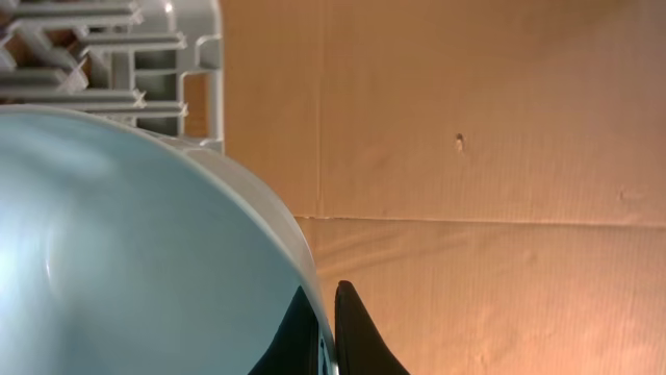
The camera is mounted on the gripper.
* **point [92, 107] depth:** 9 inches
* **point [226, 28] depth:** 19 inches
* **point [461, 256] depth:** 18 inches
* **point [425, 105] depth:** 18 inches
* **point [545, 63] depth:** 17 inches
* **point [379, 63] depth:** 18 inches
